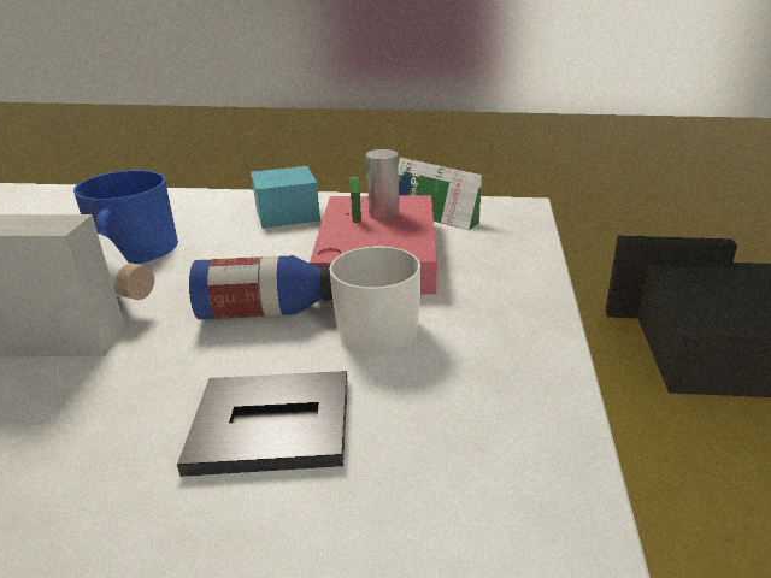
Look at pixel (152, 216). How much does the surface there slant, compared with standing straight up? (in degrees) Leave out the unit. 1
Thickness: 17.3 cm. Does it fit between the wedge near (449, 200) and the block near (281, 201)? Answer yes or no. no
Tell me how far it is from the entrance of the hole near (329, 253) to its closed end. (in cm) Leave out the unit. 0.3
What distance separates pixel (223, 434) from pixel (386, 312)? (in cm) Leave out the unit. 14.7
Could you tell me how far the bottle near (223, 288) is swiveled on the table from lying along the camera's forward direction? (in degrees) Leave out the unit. 89
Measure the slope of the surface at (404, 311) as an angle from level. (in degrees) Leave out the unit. 88
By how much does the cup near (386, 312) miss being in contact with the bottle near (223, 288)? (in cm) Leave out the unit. 0.6
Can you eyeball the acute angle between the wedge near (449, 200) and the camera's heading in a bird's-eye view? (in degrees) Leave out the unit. 51
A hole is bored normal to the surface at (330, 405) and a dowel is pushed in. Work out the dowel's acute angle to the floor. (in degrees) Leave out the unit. 90
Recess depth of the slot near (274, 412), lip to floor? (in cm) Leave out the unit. 0.6
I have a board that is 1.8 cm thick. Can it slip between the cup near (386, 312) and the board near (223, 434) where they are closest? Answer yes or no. yes
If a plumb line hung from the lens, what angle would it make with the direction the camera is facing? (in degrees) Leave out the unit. 60
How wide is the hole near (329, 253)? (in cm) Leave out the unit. 2.2
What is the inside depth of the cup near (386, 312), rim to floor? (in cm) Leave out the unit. 5.5
